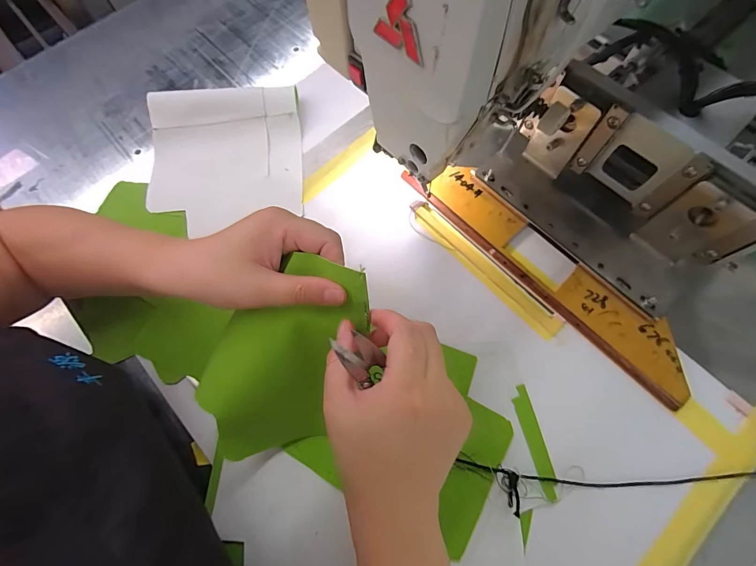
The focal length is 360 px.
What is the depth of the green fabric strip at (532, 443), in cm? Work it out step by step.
Edge pixels: (516, 387), (556, 500)
Physical size ~ 10.2 cm
Size in the image = sqrt((556 - 516)**2 + (500 - 387)**2) = 120 px
Depth = focal length * physical size / size in the image = 360 * 10.2 / 120 = 30.6 cm
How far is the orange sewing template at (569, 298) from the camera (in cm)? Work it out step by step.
Edge pixels: (437, 177), (689, 391)
Physical size ~ 32.9 cm
Size in the image = sqrt((689 - 437)**2 + (391 - 177)**2) = 331 px
Depth = focal length * physical size / size in the image = 360 * 32.9 / 331 = 35.8 cm
